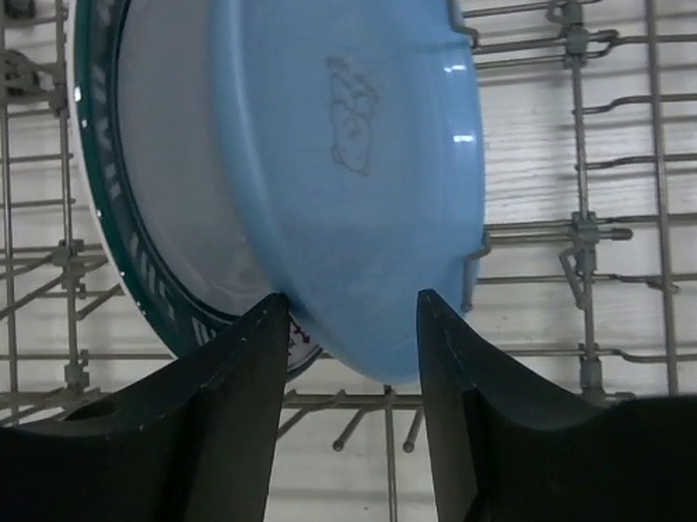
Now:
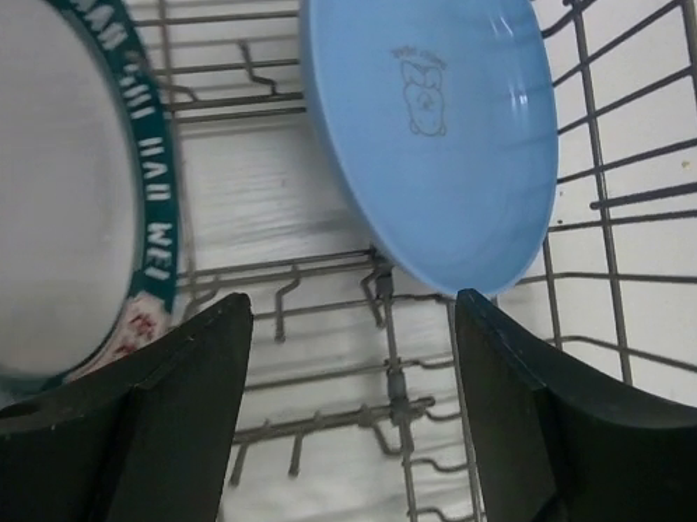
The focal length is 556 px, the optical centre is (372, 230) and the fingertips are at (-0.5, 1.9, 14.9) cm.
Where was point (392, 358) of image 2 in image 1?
[588, 343]
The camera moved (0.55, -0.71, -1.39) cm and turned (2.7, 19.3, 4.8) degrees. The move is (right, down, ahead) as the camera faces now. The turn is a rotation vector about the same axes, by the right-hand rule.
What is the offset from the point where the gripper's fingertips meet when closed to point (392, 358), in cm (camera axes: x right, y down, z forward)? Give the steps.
Same point in image 1: (588, 343)
Lens distortion: small
With the camera's turn undone = (588, 343) rotated by (-2.7, -19.3, -4.8) degrees = (401, 352)
Disparity in x = 401 − 392 = 9 px, too small to triangulate
Depth by eye ≈ 34.2 cm
Right of the camera = (x − centre x) × depth ÷ focal length = (392 − 372) × 34.2 ÷ 556 = 1.2 cm
Down from the camera = (y − centre y) × depth ÷ focal length = (358 − 230) × 34.2 ÷ 556 = 7.9 cm
Offset = (right, down, depth) − fingertips = (1.2, 7.9, 34.2) − (-0.5, 1.9, 14.9) = (1.7, 6.0, 19.3) cm
Between the fingers? no
